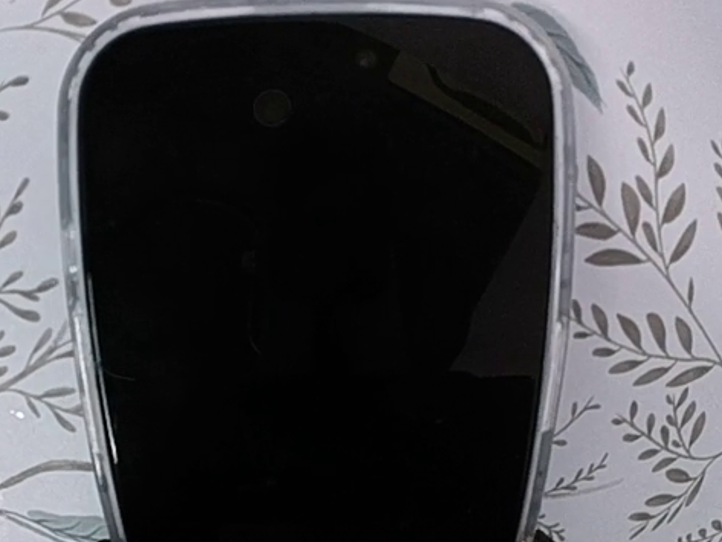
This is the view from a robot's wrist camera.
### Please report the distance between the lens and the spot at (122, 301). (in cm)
Approx. 8.0 cm.

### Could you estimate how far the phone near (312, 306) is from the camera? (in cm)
Approx. 8.2 cm.

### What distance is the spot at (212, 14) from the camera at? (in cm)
Approx. 7.6 cm.

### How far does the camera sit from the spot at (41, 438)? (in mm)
Approx. 83 mm.

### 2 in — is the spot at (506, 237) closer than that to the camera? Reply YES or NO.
NO.

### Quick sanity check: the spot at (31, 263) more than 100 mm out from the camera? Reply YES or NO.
NO.

